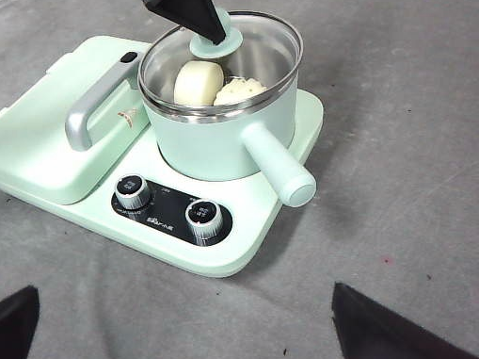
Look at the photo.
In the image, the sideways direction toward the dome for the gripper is right.
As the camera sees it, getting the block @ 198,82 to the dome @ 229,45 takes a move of 2.7 cm to the right, 2.2 cm up and 4.2 cm back.
